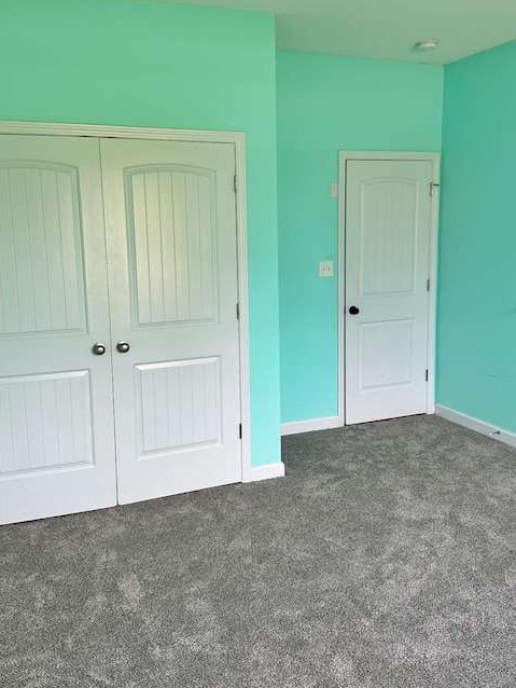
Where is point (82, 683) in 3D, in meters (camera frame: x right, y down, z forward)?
(-0.60, 1.15, 1.94)

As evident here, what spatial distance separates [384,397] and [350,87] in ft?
7.80

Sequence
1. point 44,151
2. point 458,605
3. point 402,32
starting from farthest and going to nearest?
point 402,32 → point 44,151 → point 458,605

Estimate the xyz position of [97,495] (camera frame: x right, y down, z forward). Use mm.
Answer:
(-893, 838, 3115)

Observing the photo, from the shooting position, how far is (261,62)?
9.86ft

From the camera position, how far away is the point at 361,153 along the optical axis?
4027 mm

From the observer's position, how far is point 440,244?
4407mm

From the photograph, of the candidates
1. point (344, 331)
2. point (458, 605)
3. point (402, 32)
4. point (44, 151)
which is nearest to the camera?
point (458, 605)

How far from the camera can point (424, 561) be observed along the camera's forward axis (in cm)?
259

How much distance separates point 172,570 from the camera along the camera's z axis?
2.57 meters

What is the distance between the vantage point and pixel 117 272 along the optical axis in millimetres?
2947

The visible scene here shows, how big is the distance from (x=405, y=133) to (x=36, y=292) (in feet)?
9.73

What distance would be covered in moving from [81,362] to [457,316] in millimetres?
2874

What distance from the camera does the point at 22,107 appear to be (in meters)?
2.66

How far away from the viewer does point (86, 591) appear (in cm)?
243

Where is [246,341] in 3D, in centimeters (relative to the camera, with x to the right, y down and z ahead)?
(-7, -2, 327)

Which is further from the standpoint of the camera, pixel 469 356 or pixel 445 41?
pixel 469 356

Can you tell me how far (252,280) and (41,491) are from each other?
5.37 feet

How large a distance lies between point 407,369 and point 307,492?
65.1 inches

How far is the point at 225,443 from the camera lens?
3352mm

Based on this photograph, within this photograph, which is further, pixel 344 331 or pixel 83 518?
pixel 344 331

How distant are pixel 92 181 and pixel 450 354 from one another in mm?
3038

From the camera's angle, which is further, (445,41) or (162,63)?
(445,41)
